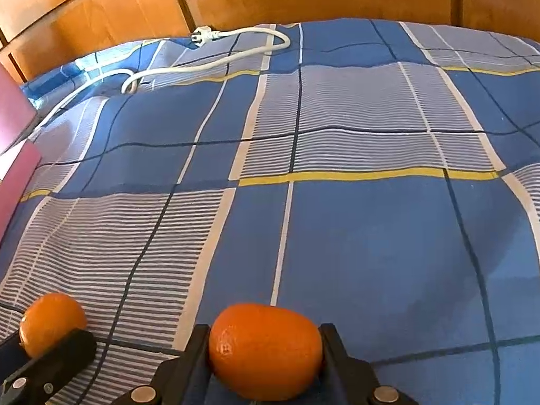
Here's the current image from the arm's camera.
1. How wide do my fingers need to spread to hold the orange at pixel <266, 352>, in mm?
Approx. 36 millimeters
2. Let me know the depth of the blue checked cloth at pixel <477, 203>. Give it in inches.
Approx. 5.7 inches
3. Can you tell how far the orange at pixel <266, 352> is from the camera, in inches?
Approx. 3.6 inches
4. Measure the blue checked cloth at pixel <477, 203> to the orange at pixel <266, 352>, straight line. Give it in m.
Approx. 0.137 meters
